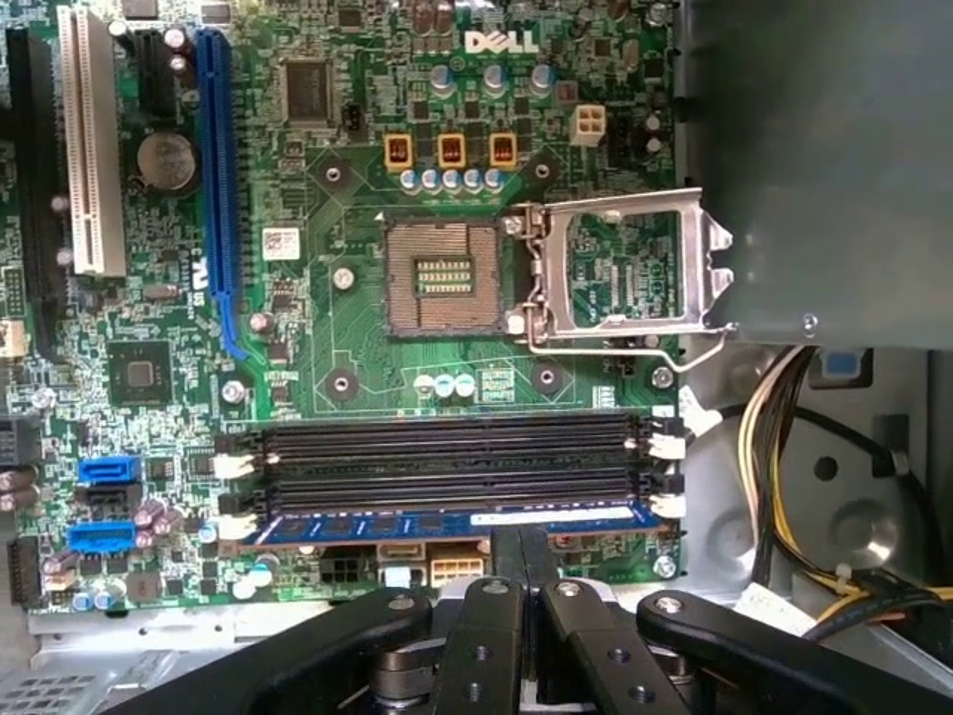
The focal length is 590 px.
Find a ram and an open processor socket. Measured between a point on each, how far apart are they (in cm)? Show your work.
Ram: pixel (447, 525), depth ~ 19.5 cm
Open processor socket: pixel (447, 276), depth ~ 21.2 cm
Gap in the image plane ~ 8.5 cm
Depth gap = 21.2 - 19.5 = 1.7 cm
Distance = sqrt(gap in the image plane**2 + depth gap**2) = sqrt(8.5**2 + 1.7**2) = 8.7 cm
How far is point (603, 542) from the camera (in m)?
0.222
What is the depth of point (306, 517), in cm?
20.3
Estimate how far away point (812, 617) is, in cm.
21.3
